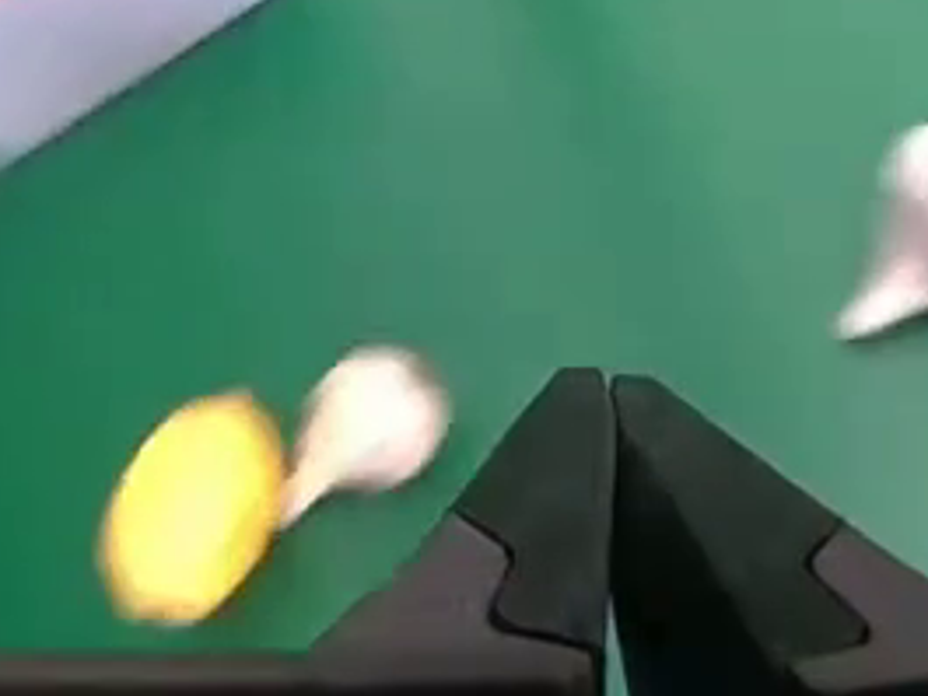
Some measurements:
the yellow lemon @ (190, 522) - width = 5.0 centimeters
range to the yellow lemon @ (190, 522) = 35.0 centimeters
